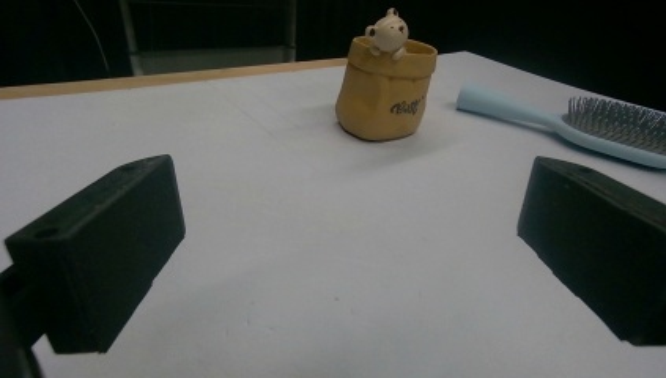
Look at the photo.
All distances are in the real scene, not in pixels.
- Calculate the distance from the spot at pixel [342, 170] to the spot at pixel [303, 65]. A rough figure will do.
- Close to 31 cm.
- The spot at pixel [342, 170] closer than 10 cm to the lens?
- no
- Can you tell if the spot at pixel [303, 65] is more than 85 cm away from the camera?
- no
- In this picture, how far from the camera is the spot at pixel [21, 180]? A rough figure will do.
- 21 cm from the camera.
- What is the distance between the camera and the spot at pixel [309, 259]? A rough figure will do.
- 19 cm or so.
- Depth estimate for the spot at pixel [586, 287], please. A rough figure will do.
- It's about 8 cm away.
